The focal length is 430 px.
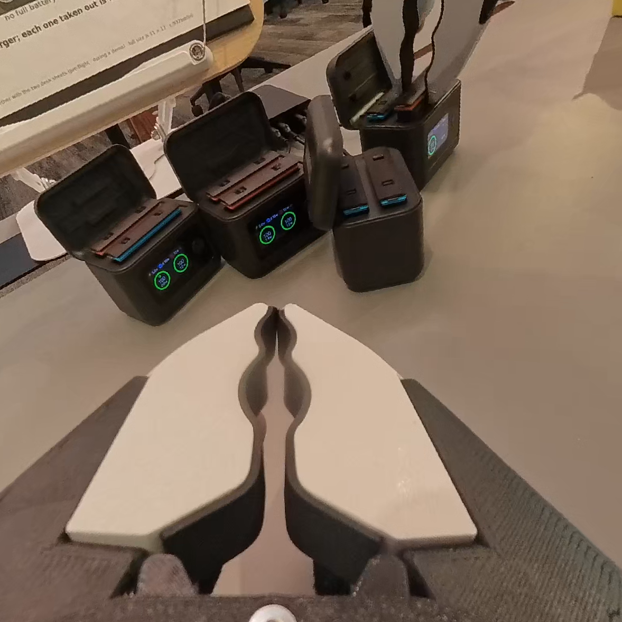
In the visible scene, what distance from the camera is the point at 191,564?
64 millimetres

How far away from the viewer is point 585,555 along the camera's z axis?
0.433 feet

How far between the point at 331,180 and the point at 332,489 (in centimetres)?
16.7

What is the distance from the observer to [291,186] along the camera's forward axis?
0.275 metres

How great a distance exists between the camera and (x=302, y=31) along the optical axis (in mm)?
3571

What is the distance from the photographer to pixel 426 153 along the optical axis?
0.306 m

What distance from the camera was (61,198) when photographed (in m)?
0.261

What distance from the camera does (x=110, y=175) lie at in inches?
11.17

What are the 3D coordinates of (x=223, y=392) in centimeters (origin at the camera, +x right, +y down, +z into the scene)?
(-1.9, 1.8, 8.8)

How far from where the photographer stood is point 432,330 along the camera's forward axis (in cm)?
22.9

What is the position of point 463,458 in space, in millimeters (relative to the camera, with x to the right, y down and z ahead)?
(27, 27, 77)

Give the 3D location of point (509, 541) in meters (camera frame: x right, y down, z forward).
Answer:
(0.029, 0.035, 0.064)

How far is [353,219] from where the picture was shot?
0.229m
